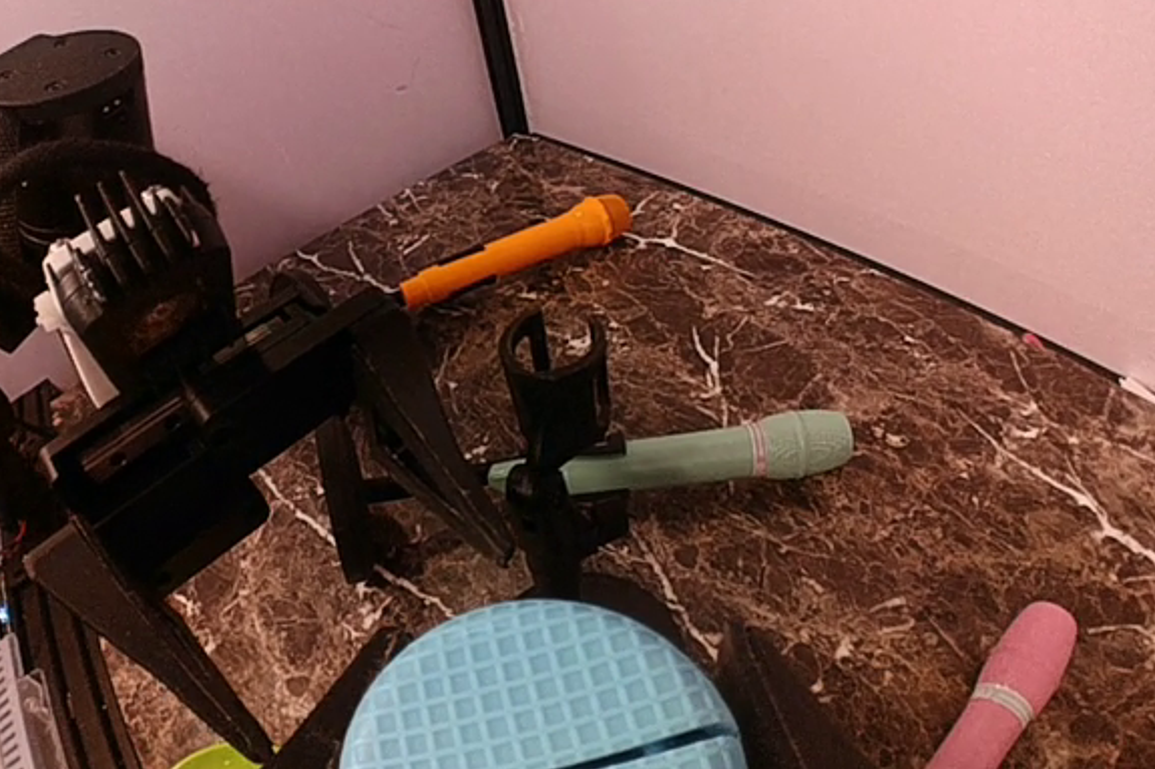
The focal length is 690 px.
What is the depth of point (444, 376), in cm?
57.1
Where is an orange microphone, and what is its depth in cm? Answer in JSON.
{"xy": [595, 221], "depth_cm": 65.0}
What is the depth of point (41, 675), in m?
0.361
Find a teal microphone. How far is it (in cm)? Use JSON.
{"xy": [792, 442], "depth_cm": 41.1}
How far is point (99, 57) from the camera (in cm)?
17.3
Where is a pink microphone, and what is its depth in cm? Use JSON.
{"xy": [1029, 661], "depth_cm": 26.6}
